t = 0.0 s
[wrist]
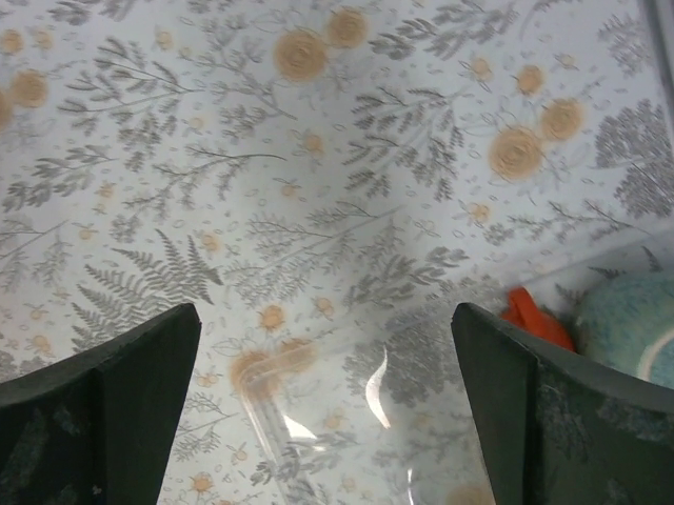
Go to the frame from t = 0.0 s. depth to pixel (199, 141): 36 cm
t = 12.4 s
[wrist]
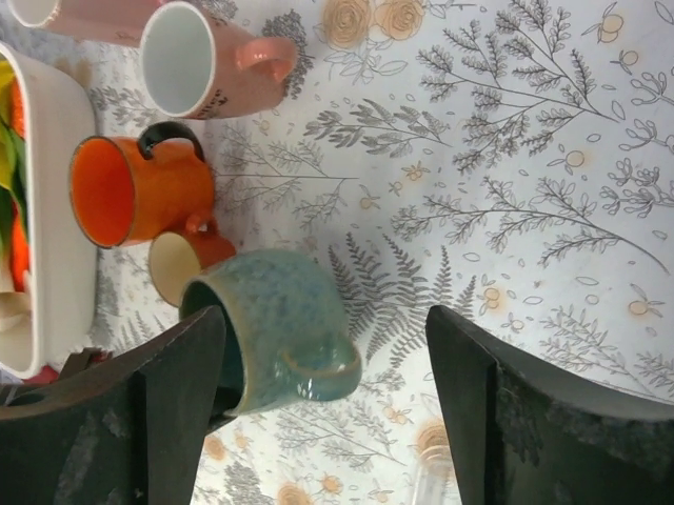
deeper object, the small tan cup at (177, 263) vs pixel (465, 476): the small tan cup at (177, 263)
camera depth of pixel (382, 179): 32 cm
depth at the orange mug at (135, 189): 33 cm
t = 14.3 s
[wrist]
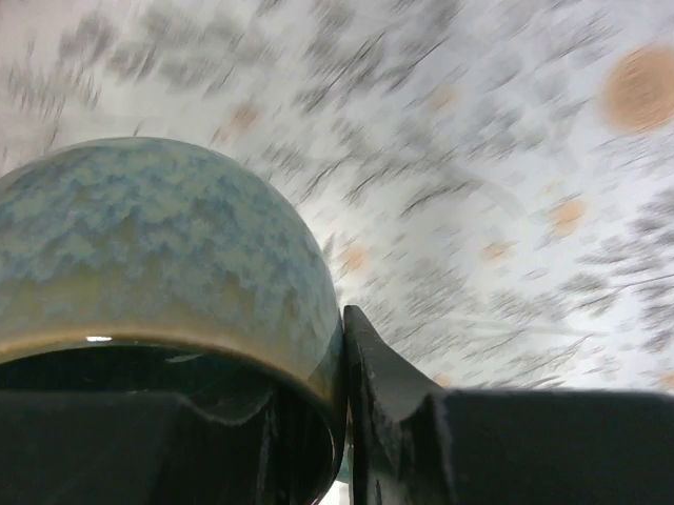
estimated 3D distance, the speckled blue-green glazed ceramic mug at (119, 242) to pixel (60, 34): 20 cm
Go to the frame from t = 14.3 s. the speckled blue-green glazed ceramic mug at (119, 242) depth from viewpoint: 8 cm
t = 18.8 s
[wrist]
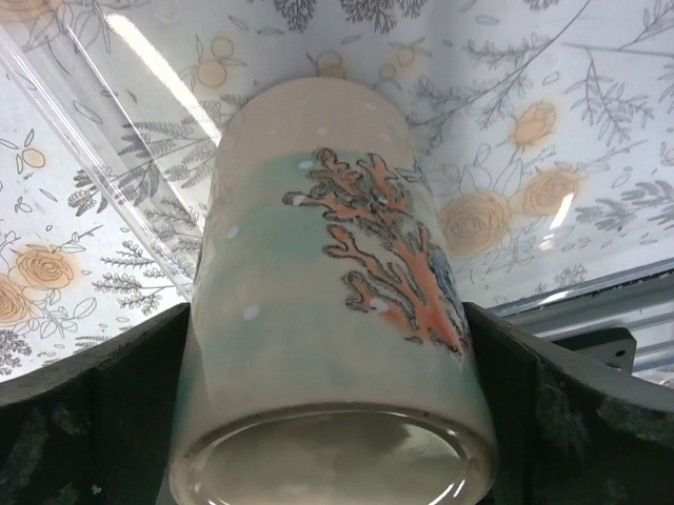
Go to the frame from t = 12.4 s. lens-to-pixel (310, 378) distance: 24 cm
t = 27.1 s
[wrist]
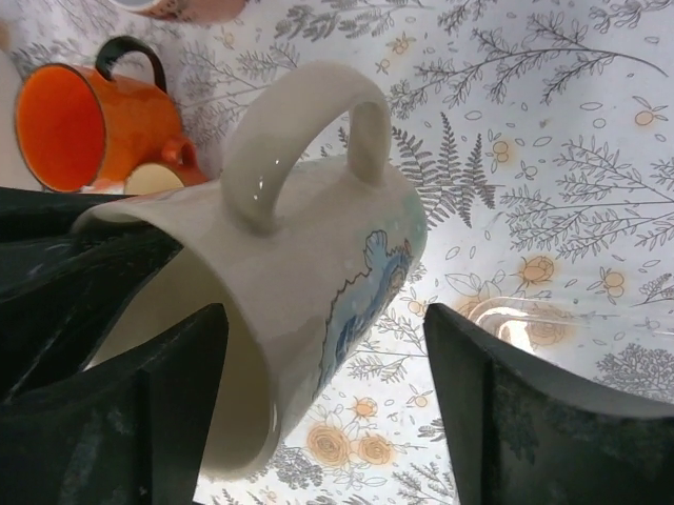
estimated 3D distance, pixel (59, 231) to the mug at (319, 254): 8 cm
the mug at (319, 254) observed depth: 14 cm
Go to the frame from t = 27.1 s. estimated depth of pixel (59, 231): 13 cm
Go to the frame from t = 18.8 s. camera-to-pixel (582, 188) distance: 23 cm
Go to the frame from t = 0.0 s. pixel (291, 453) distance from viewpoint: 40 cm
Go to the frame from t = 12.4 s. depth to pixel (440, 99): 29 cm
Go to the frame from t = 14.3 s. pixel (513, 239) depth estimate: 25 cm
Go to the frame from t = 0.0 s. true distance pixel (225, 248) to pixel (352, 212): 11 cm
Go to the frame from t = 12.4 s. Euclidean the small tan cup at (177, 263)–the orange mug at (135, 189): 7 cm
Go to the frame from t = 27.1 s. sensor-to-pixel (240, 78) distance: 35 cm
